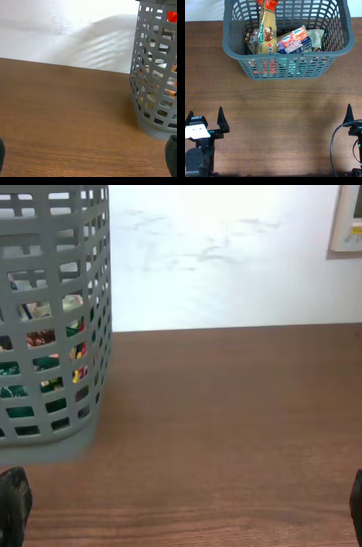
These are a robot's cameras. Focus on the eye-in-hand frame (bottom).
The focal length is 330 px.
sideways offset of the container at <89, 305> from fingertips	left: 8.8 centimeters
